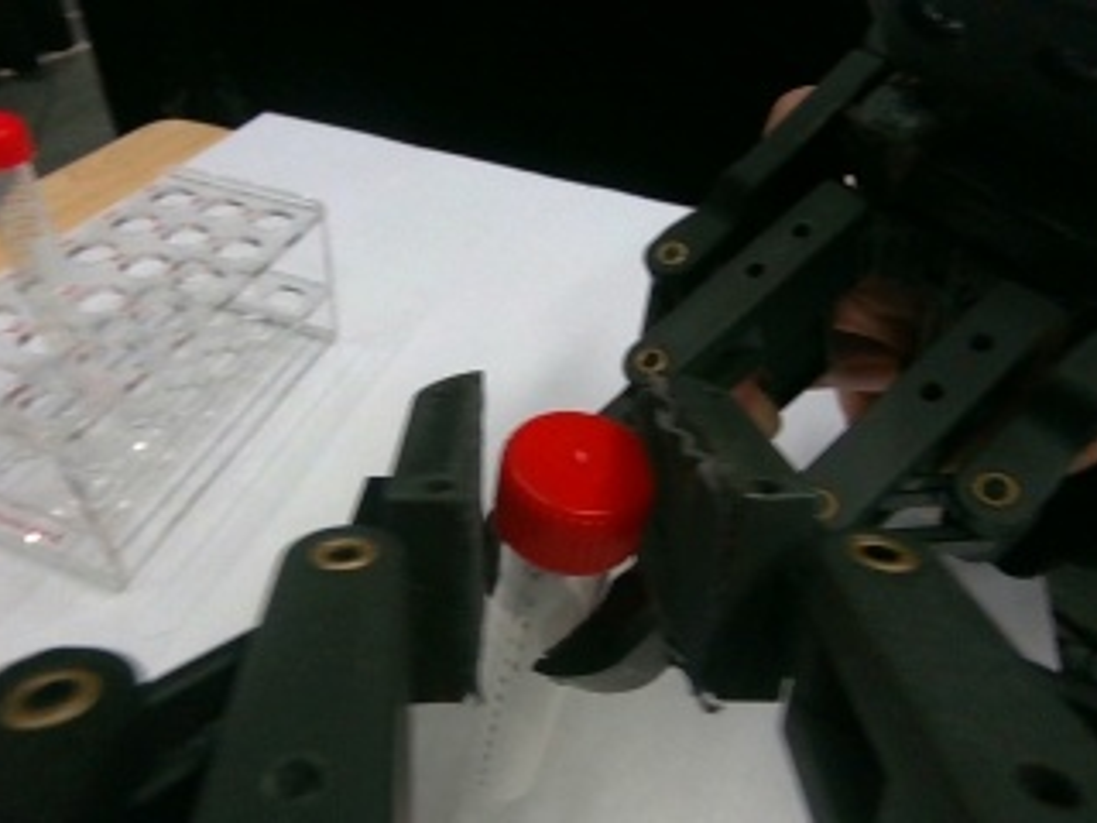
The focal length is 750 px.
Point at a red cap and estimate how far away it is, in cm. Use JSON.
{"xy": [574, 485], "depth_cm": 9.0}
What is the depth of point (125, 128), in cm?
136.0
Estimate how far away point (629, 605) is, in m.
0.11
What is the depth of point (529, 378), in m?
0.35
